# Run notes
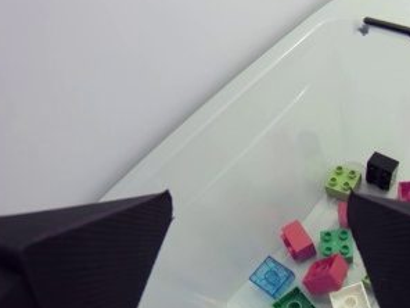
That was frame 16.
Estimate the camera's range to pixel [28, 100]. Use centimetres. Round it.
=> 37cm
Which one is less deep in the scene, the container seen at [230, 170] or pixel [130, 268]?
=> pixel [130, 268]
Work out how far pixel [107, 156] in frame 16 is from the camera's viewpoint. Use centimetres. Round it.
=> 48cm
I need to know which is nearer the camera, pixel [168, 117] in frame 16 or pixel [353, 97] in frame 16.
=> pixel [353, 97] in frame 16
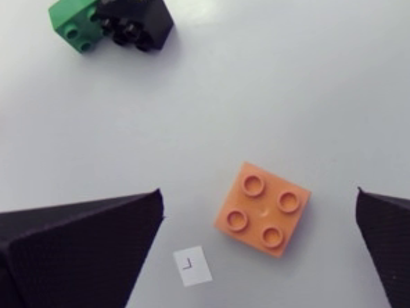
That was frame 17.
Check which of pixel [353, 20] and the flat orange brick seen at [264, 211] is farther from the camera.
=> pixel [353, 20]
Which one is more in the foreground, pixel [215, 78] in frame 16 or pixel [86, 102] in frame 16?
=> pixel [86, 102] in frame 16
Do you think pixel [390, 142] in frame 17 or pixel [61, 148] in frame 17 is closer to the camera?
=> pixel [390, 142] in frame 17
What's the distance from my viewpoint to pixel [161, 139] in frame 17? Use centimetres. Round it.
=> 16cm
